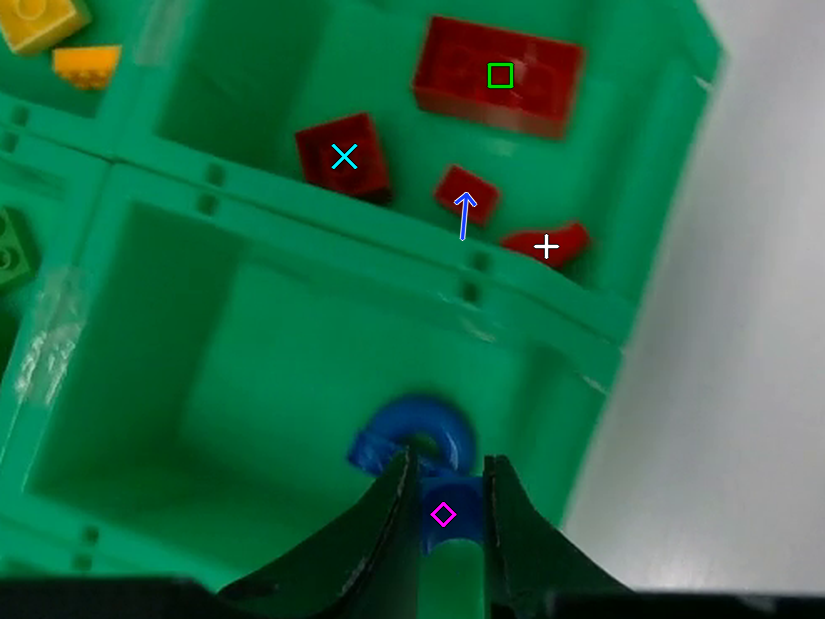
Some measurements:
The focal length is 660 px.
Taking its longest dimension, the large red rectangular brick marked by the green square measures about 2.5 inches.
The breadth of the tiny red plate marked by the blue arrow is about 1.0 inches.
